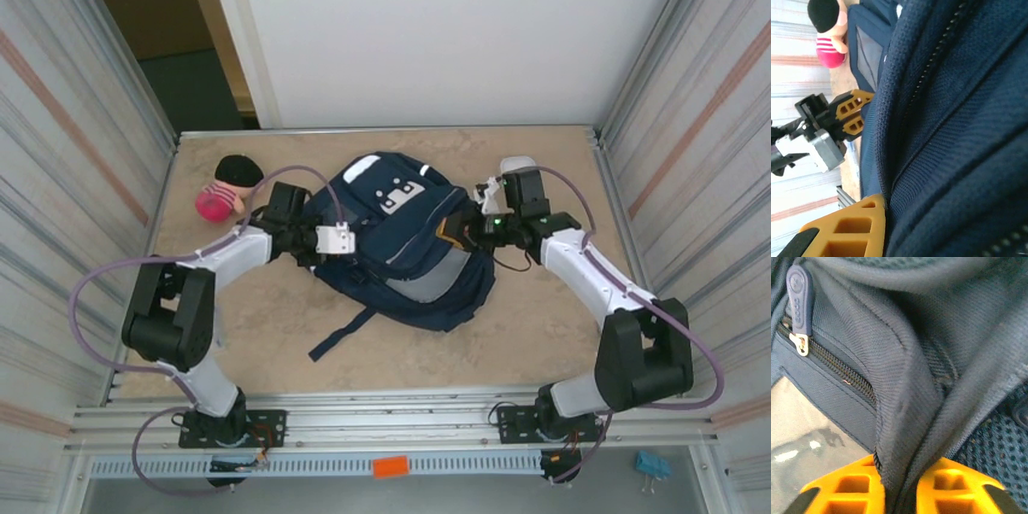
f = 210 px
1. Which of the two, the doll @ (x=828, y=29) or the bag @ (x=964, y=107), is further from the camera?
the doll
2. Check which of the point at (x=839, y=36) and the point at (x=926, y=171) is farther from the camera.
the point at (x=839, y=36)
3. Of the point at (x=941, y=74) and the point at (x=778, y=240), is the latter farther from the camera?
yep
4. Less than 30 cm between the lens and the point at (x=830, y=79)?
nope
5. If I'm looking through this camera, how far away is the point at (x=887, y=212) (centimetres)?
7.7 cm
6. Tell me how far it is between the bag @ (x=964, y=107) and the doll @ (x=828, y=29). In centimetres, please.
52.4 cm
